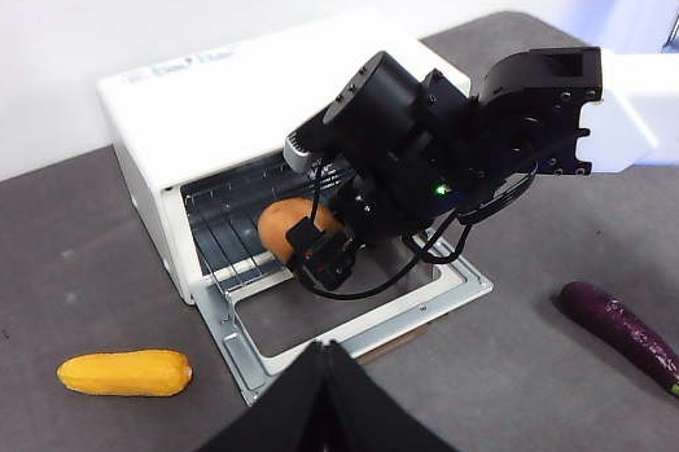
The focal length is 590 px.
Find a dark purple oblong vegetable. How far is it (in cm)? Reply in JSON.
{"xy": [594, 308], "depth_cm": 62.9}
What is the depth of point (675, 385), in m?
0.57
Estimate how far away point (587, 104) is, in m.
0.36
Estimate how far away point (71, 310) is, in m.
0.68
